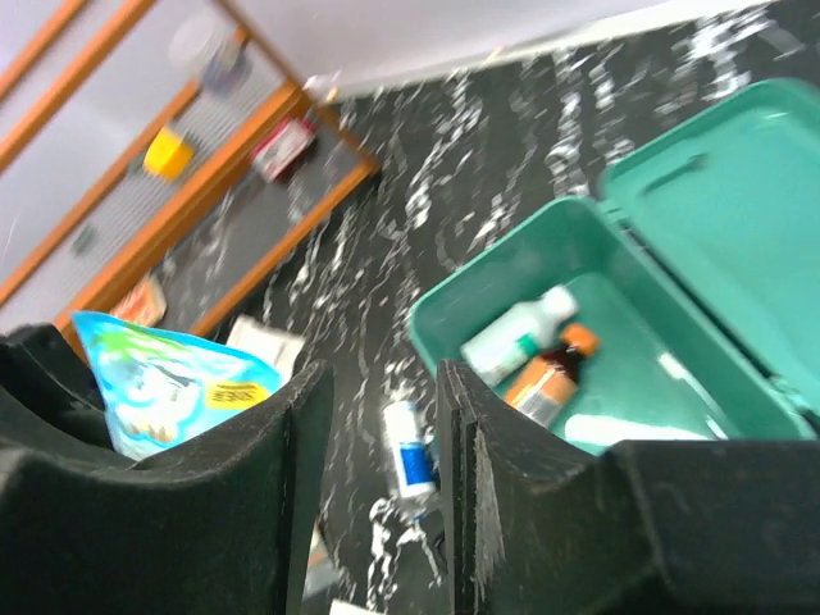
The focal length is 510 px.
Please indicate whether the orange cap seen at 577,336 is to the right or left of the gripper jaws in the image. Answer: Right
Seen in this image, does the brown bottle seen at 545,385 lie right or left of the gripper? Answer: Right
In a straight line, is the white bottle seen at 522,332 within 10 cm of where the gripper's fingertips are? True or false? Answer: False
